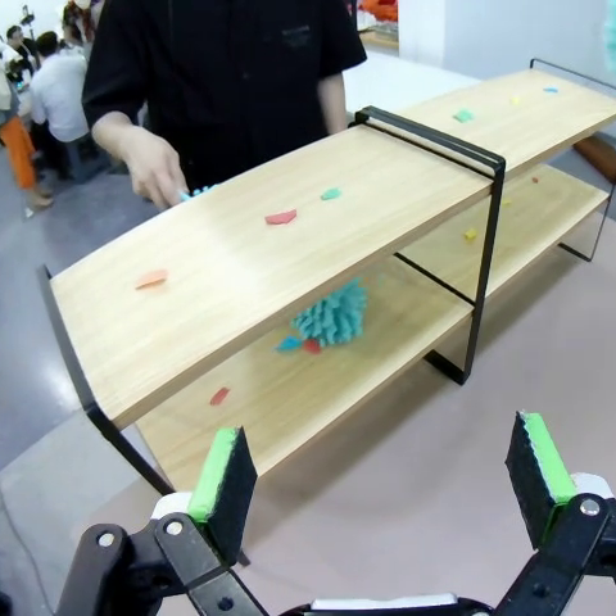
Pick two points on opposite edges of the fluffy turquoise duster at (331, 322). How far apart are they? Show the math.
Physical span ~ 8.3 cm
Opposite edges: (306, 339), (367, 300)
Span in the image = sqrt((367 - 306)**2 + (339 - 300)**2) = 72 px
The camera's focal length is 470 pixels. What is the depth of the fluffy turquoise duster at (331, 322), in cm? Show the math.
Depth = focal length * physical span / span in the image = 470 * 8.3 / 72 = 54.2 cm
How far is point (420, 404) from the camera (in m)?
0.658
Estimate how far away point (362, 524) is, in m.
0.538
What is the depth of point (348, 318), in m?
0.524
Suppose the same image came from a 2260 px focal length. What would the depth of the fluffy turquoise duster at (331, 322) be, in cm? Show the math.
Depth = focal length * physical span / span in the image = 2260 * 8.3 / 72 = 260.5 cm
